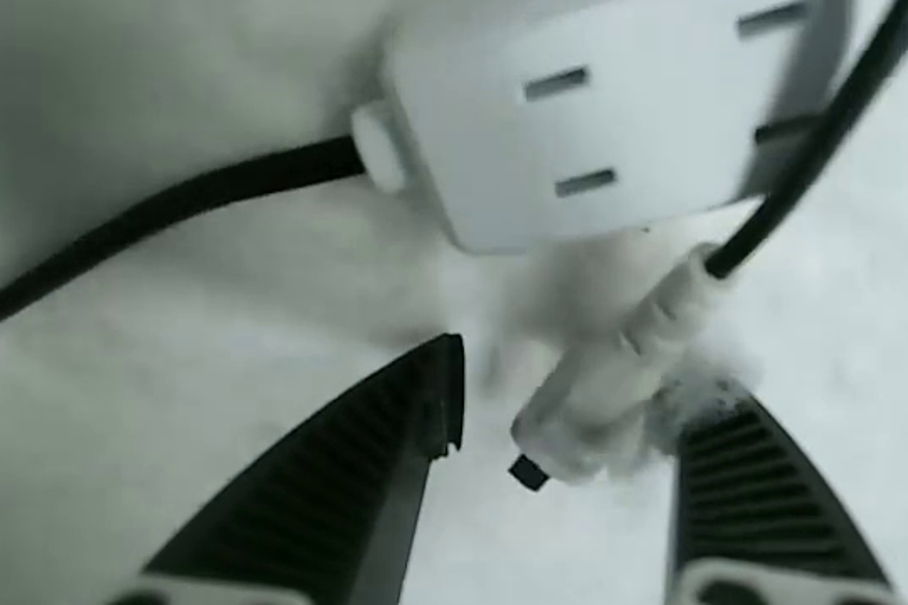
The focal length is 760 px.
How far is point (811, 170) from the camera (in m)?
0.078
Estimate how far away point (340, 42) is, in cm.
9.6
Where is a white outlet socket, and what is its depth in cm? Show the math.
Location: (633, 83)
Endpoints: (359, 152), (853, 6)
Span in pixels = √((853 - 359)² + (152 - 6)²) = 515 px
Physical span ≈ 5.6 cm
Depth = focal length · physical span / span in pixels = 760 · 5.6 / 515 = 8.3 cm
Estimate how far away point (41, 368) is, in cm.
12.8
